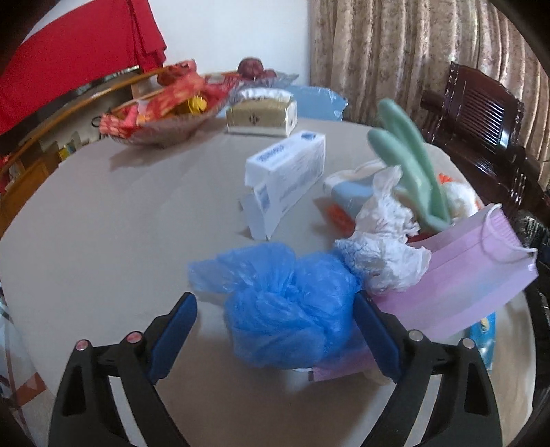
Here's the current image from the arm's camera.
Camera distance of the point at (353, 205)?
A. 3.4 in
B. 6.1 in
B
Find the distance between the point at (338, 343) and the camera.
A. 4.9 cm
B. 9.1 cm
B
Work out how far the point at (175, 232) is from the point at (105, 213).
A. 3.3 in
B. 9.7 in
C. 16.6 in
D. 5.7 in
D
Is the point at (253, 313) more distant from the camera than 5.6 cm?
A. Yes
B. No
A
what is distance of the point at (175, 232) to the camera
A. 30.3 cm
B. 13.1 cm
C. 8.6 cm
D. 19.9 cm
D
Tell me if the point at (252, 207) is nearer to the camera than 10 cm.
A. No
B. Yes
A
